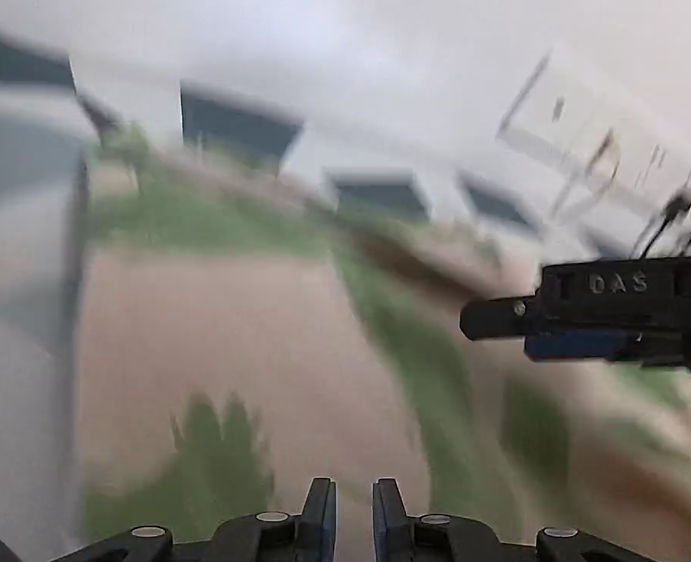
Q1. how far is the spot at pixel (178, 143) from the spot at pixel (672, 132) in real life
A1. 21.3 inches.

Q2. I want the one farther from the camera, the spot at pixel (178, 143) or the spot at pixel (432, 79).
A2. The spot at pixel (432, 79).

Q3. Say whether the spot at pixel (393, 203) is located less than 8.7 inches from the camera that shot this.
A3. No.

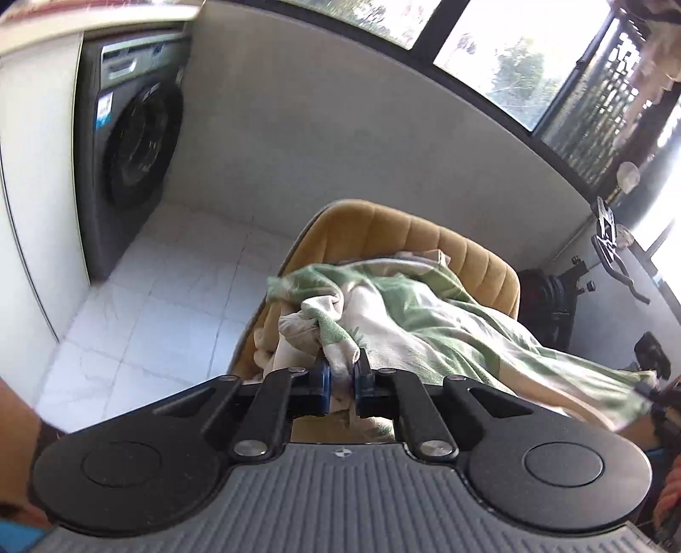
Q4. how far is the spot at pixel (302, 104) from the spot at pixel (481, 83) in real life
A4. 34.2 inches.

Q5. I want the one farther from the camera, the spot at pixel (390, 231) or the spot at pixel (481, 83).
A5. The spot at pixel (481, 83).

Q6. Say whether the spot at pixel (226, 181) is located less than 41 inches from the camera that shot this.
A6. No.

